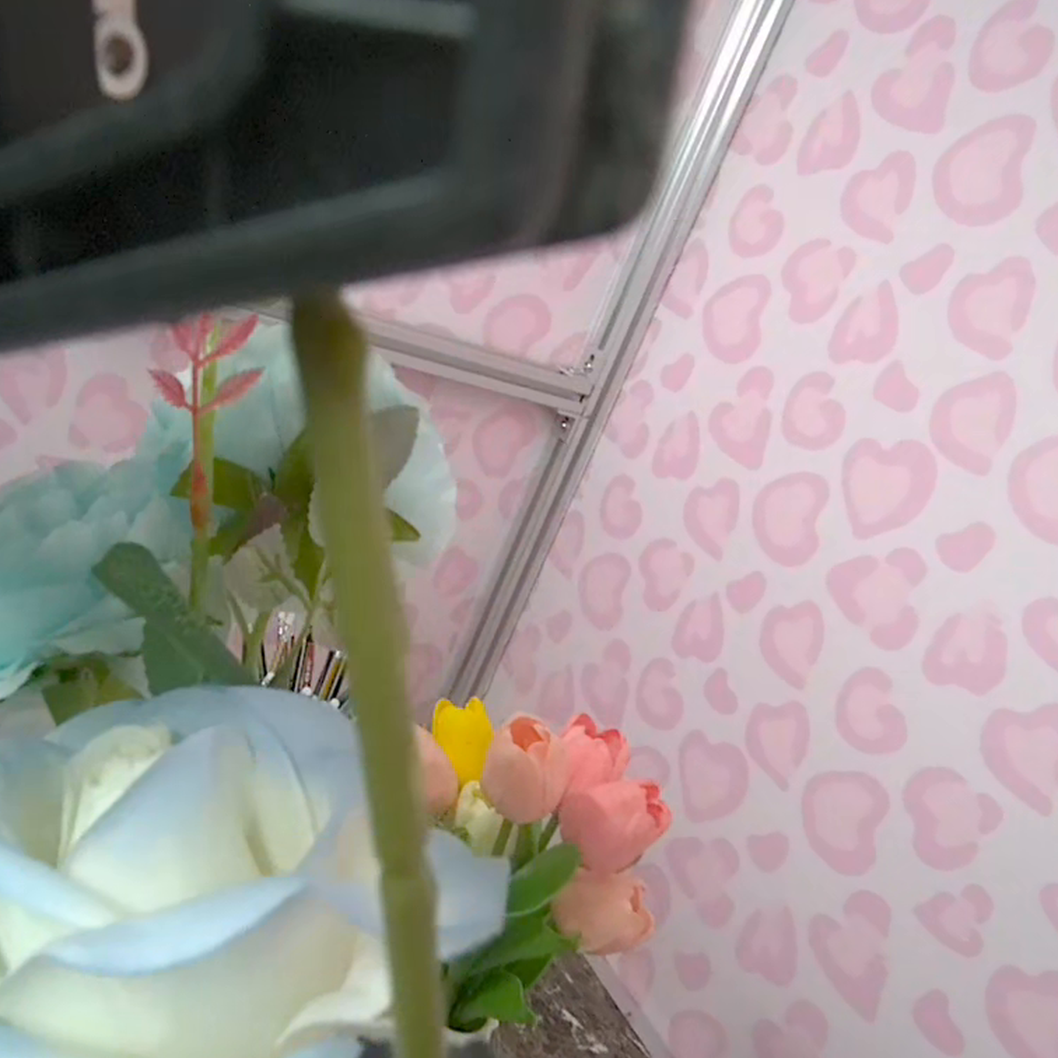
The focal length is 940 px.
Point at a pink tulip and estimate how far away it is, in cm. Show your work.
Pixel: (617, 815)
Edges: (568, 840), (669, 811)
Span in the image = √((669 − 568)² + (840 − 811)²) = 105 px
Real span ≈ 4.3 cm
Distance = focal length × real span ÷ span in the image = 940 × 4.3 ÷ 105 = 38.5 cm
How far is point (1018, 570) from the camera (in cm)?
62.0
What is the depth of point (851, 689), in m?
0.704
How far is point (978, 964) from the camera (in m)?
0.613
